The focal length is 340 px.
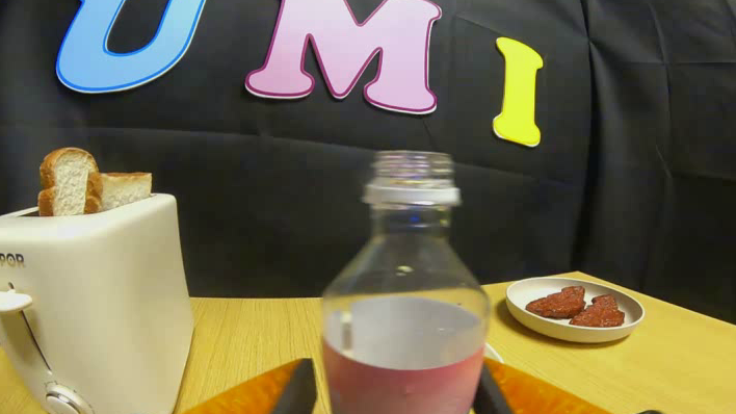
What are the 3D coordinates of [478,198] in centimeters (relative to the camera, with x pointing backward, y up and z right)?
(-65.9, 2.2, 22.1)

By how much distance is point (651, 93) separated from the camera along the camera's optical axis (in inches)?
27.53

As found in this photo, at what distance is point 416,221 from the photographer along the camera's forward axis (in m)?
0.106

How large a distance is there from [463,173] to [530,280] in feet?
0.889

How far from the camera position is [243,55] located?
0.452 m

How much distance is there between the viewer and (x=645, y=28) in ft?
2.214

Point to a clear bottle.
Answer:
[403, 327]

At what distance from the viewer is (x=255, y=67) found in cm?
46.2

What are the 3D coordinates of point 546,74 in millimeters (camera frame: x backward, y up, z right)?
(-735, 404, 450)

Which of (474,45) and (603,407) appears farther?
(474,45)

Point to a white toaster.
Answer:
(90,305)

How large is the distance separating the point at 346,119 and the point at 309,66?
0.389 feet

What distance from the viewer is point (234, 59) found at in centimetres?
44.8

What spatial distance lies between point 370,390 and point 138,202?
8.83 inches

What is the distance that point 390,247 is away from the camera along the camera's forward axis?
107 millimetres

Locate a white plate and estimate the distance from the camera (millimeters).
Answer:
[575, 311], 372 millimeters

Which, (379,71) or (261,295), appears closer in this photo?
(261,295)

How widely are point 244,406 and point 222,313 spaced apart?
1.002 ft

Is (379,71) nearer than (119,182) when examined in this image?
No

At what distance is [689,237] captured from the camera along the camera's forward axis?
2.003 feet
